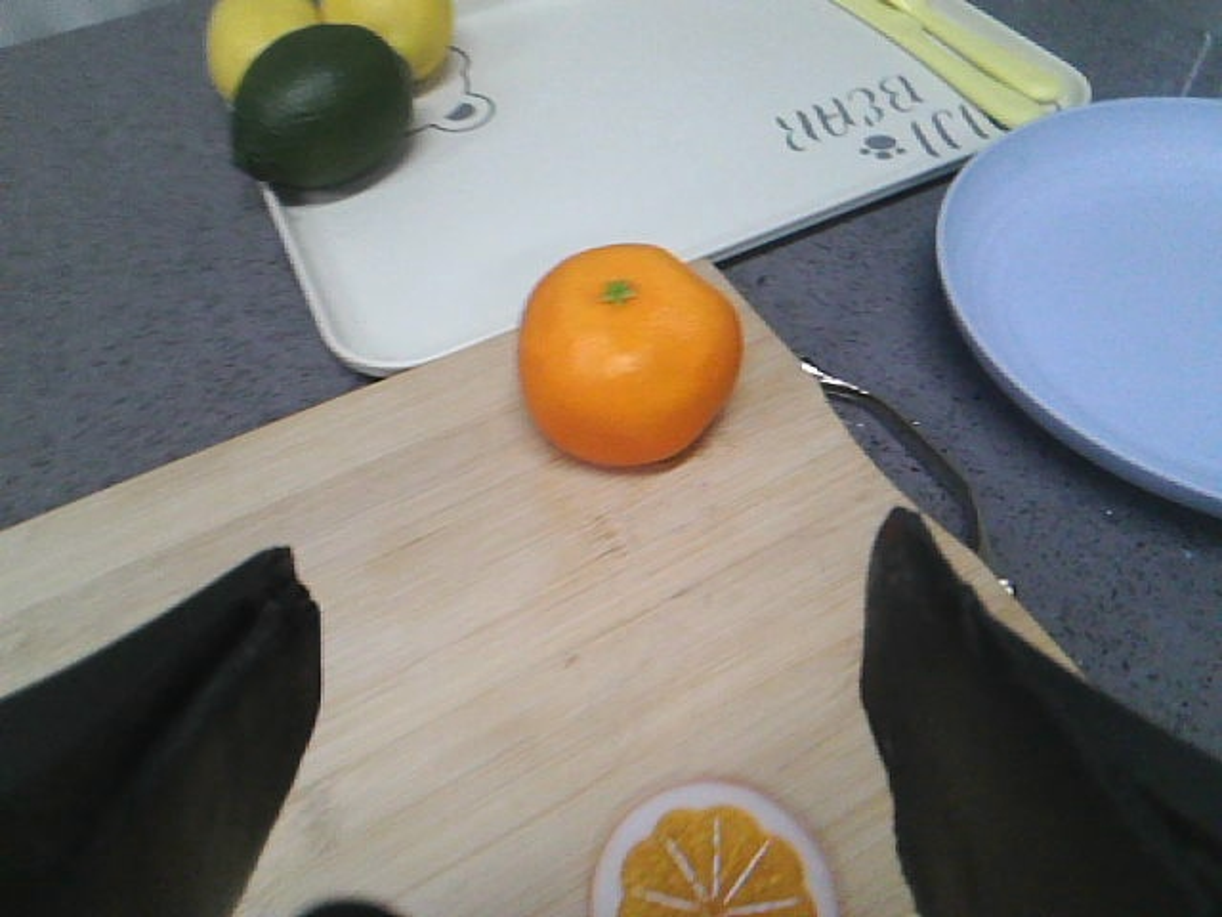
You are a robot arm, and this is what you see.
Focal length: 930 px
Tell me how wide the orange at (631,342) is.
Answer: 0.07 metres wide.
